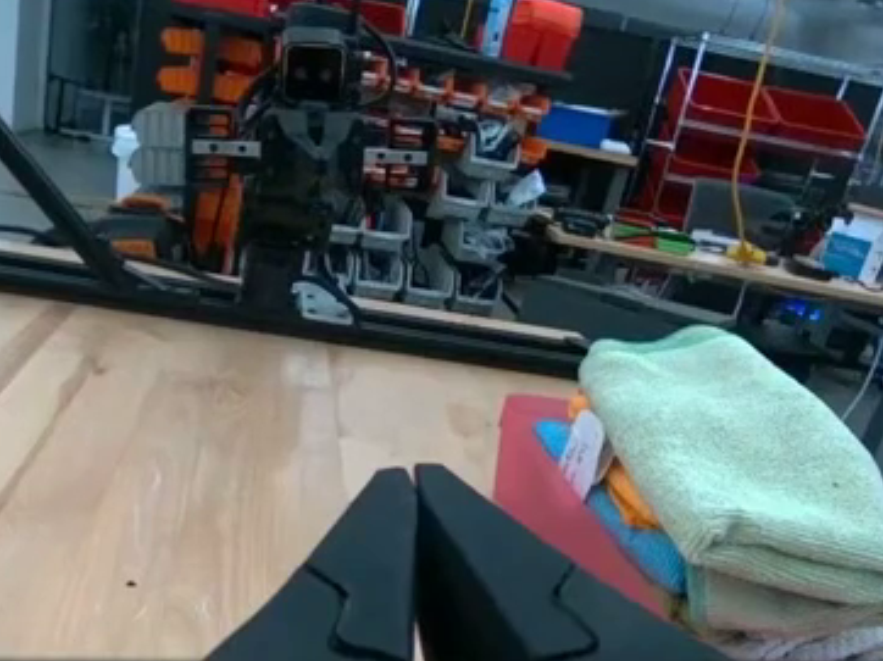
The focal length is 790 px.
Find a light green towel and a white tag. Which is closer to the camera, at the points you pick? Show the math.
Light green towel: at (752, 469), depth ≈ 32.7 cm
White tag: at (584, 459), depth ≈ 40.8 cm
Depths: 32.7 < 40.8
Answer: light green towel
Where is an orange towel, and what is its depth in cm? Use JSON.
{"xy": [628, 501], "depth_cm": 37.3}
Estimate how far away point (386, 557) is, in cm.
7.7
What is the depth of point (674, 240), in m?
2.551
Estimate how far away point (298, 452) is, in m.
0.534
